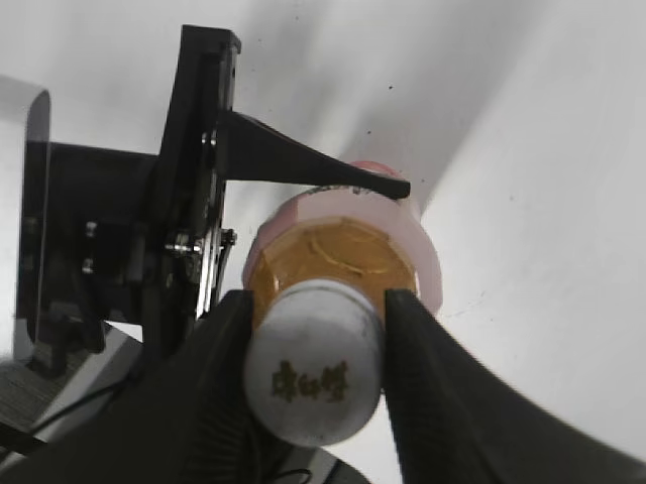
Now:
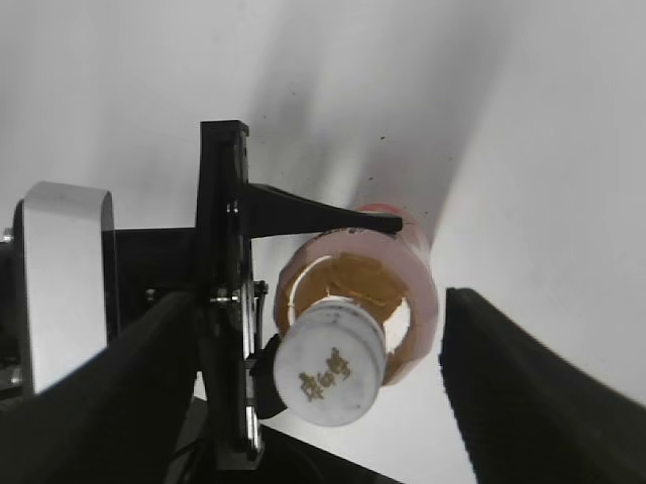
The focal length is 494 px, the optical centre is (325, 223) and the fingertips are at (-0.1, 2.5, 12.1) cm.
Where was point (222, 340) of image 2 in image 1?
[173, 292]
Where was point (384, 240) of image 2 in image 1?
[390, 207]
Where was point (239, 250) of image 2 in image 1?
[210, 190]
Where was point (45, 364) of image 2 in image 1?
out of view
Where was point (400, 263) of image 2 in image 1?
[407, 237]
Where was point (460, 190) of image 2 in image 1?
[464, 161]
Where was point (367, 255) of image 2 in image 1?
[372, 224]
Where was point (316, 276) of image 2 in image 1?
[306, 241]
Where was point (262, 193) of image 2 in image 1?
[249, 126]
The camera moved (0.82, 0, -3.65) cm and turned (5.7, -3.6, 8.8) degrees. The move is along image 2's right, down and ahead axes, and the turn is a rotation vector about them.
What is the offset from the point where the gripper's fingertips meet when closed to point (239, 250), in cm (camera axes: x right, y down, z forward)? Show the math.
In image 1: (210, 190)
Lens distortion: small
Without the rotation = (210, 190) rotated by (-5.7, 3.6, -8.8) degrees = (242, 255)
Shift in y = 255 - 250 = 5 px, too small to triangulate
Estimated depth ≈ 21.8 cm
Right of the camera = (x - centre x) * depth / focal length = (239 - 325) * 21.8 / 494 = -3.8 cm
Down from the camera = (y - centre y) * depth / focal length = (250 - 223) * 21.8 / 494 = 1.2 cm
From the fingertips = (right, down, depth) - fingertips = (-3.8, 1.2, 21.8) - (-0.1, 2.5, 12.1) = (-3.7, -1.3, 9.7) cm
Would closing now pinch that exact spot? no
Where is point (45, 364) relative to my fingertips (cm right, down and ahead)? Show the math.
In image 1: out of view, so can't triangulate
Estimated depth ≈ 14.4 cm
Right of the camera = (x - centre x) * depth / focal length = (45 - 325) * 14.4 / 494 = -8.2 cm
Down from the camera = (y - centre y) * depth / focal length = (364 - 223) * 14.4 / 494 = 4.1 cm
From the fingertips = (right, down, depth) - fingertips = (-8.2, 4.1, 14.4) - (-0.1, 2.5, 12.1) = (-8.1, 1.6, 2.3) cm
Would closing now pinch that exact spot? no
